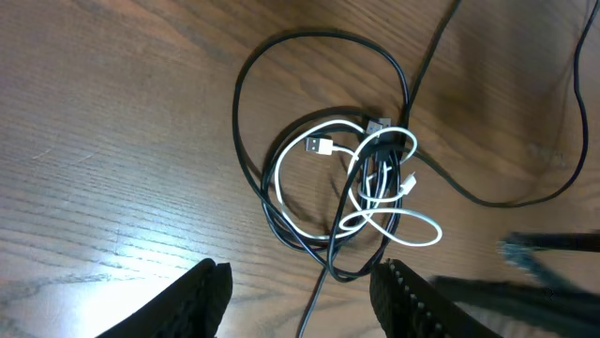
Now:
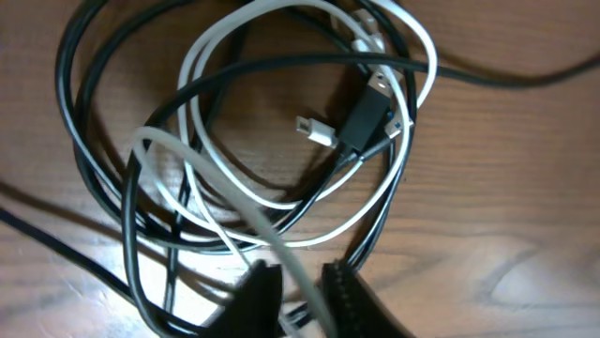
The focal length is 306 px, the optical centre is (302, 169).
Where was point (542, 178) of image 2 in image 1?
[481, 275]
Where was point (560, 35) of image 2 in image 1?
[495, 208]
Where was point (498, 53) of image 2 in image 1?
[469, 212]
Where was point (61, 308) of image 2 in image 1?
[263, 302]
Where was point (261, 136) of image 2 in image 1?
[367, 235]
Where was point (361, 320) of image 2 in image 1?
on the gripper
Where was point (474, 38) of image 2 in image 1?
[460, 204]
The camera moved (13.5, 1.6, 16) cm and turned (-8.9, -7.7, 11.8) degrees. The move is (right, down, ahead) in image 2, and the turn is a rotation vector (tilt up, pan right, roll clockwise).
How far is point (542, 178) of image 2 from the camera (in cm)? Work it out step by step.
In image 1: (481, 275)
Lens distortion: small
Without the rotation = (481, 275) rotated by (8.9, 7.7, -11.8) degrees = (549, 187)
Disparity in y = 187 - 178 = 9 px, too small to triangulate
Depth ≈ 19.9 cm
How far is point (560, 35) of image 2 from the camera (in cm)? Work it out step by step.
In image 1: (495, 208)
Lens distortion: small
Without the rotation = (495, 208) rotated by (8.9, 7.7, -11.8) degrees = (558, 113)
Disparity in y = 113 - 35 = 78 px
Pixels from centre = 113 - 169 = -56 px
Depth = (focal length * move down - pixels from centre * move ahead) / disparity = (306 * 1.6 - (-56) * 16) / 78 = (489.6 - (-896)) / 78 = 1385.6 / 78 = 17.8 cm
